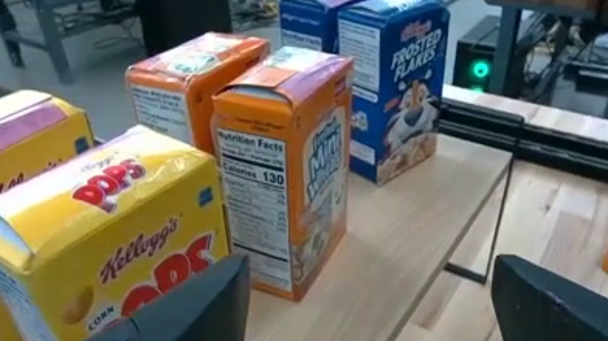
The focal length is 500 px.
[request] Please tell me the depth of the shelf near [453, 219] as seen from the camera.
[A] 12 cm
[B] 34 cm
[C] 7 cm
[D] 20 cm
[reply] [B] 34 cm
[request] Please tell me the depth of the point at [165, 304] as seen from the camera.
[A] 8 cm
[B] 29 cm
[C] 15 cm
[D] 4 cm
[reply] [A] 8 cm
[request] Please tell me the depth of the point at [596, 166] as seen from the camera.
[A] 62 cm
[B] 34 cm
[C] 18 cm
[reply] [A] 62 cm
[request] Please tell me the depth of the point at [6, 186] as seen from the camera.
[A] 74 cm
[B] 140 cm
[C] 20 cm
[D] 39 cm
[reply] [C] 20 cm
